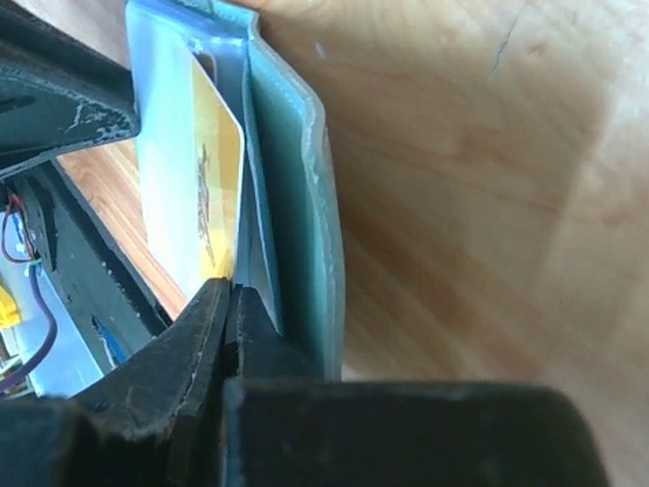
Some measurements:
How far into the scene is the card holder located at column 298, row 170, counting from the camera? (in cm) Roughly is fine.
Maybe 12 cm.
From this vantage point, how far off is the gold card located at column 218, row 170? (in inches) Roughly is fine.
Approximately 6 in.
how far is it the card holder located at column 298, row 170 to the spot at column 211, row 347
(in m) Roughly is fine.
Around 0.04 m, point to point.
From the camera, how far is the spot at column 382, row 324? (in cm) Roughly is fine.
About 15 cm.
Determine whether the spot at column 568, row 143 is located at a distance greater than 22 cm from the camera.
no
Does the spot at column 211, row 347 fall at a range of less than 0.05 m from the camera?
no
